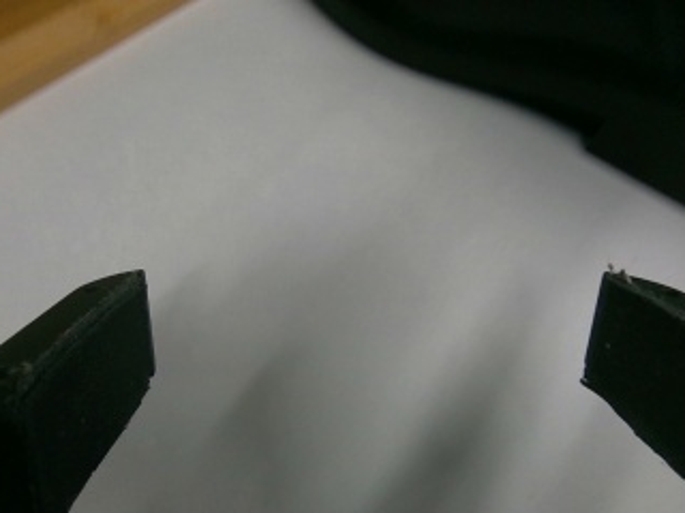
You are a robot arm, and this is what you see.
distance camera the dark shoe located at (626, 88)
16.2 centimeters
From the camera's point of view, is the surface at (260, 340) or the surface at (508, 154) farther away?
The surface at (508, 154)
which one is more distant the surface at (285, 447) or the surface at (123, 276)
The surface at (285, 447)
How far is the surface at (198, 473) from me, looking through this camera?
11.4 centimeters
Give me the range from the camera to the surface at (86, 110).
16.7 centimeters
Say the depth of the surface at (435, 308).
13.8 centimeters
